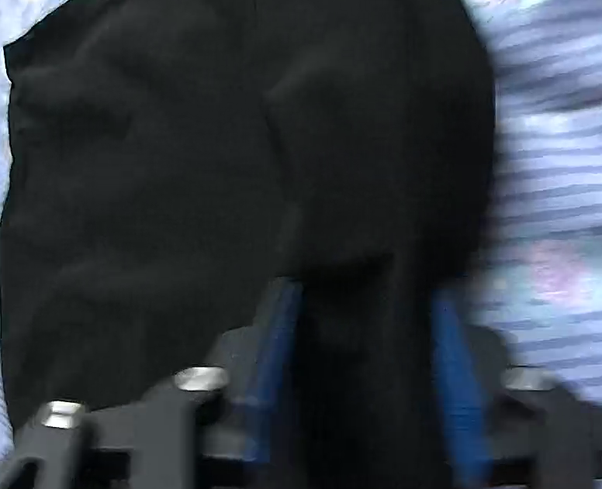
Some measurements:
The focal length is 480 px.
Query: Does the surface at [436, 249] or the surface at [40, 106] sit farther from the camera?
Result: the surface at [40, 106]
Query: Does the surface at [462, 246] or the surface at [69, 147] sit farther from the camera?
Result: the surface at [69, 147]
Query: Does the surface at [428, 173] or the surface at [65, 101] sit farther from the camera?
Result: the surface at [65, 101]
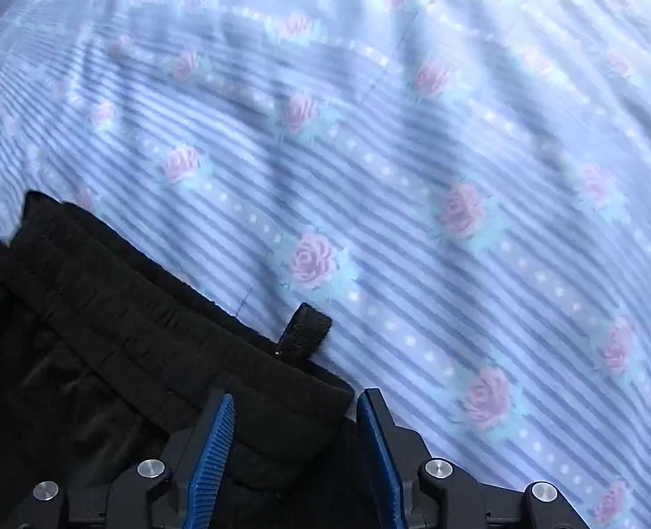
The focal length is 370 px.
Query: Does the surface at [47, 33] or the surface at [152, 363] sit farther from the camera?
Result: the surface at [47, 33]
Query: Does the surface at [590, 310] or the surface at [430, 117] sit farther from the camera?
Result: the surface at [430, 117]
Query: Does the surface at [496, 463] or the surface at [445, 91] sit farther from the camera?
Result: the surface at [445, 91]
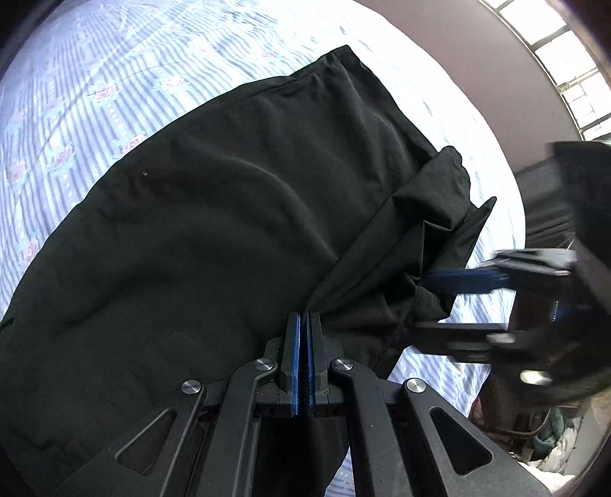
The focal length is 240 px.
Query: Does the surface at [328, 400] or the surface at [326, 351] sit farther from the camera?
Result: the surface at [326, 351]
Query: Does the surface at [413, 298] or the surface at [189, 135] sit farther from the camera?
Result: the surface at [413, 298]
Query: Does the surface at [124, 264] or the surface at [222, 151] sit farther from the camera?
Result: the surface at [222, 151]
